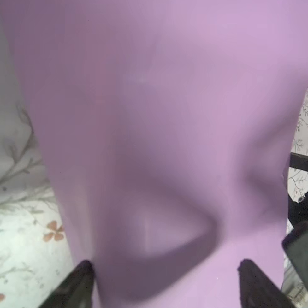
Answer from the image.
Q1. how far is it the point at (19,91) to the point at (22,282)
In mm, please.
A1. Approximately 103 mm.

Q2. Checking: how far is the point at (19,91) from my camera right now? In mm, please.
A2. 109 mm.

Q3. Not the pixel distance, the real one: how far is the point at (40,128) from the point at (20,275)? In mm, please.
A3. 82 mm

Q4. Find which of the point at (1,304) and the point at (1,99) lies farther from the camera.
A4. That's the point at (1,304).

